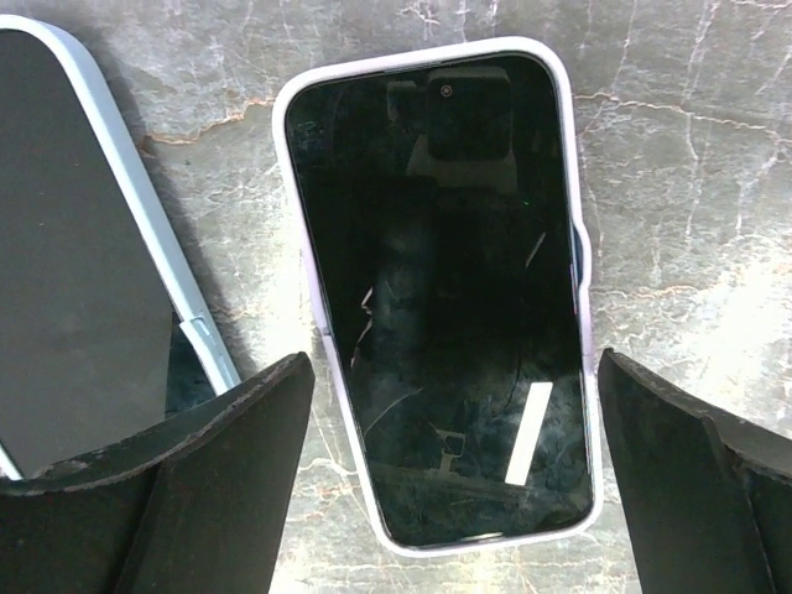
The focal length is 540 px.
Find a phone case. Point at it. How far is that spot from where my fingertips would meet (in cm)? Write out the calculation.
Where the fingertips would meet: at (456, 365), depth ≈ 14.9 cm
Phone case: at (521, 46), depth ≈ 13.3 cm
Forward = object depth - fingertip depth = 13.3 - 14.9 = -1.6 cm
Right of the fingertips ≈ 1.6 cm
Down from the fingertips ≈ -8.1 cm
Total distance = √(forward² + right² + down²) = √((-1.6)² + 1.6² + (-8.1)²) = 8.4 cm
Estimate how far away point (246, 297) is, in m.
0.159
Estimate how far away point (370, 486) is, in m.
0.173
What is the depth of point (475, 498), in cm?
17.5
